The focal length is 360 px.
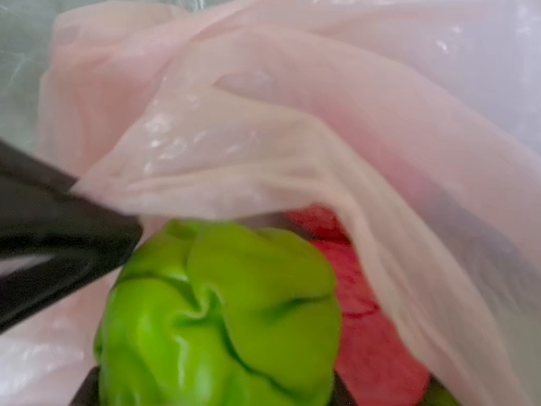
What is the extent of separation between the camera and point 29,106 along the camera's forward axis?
7.34 inches

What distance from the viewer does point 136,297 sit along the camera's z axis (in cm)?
7.4

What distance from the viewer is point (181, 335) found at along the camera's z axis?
7.1 centimetres

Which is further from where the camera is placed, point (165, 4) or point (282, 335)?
point (165, 4)

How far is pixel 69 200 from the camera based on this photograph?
6.8 cm

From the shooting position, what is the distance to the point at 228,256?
3.12 inches

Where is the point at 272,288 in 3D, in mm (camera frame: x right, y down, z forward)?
(0, 17, 79)

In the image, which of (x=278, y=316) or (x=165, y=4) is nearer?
(x=278, y=316)

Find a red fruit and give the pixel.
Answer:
[378, 353]

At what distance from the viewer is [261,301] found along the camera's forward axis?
0.252 feet

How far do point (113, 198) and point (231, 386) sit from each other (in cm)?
4.5

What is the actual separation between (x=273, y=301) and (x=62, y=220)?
46mm

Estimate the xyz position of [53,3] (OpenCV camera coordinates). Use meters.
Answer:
(-0.136, -0.117, 0.199)

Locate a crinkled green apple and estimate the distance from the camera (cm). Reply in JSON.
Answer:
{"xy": [225, 325], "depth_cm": 7.4}

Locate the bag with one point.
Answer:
(445, 99)

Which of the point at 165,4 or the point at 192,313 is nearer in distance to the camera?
the point at 192,313

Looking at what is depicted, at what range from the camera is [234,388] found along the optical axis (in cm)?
7.1

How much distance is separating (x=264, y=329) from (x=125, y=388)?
31mm

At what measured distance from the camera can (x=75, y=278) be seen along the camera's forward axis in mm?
80
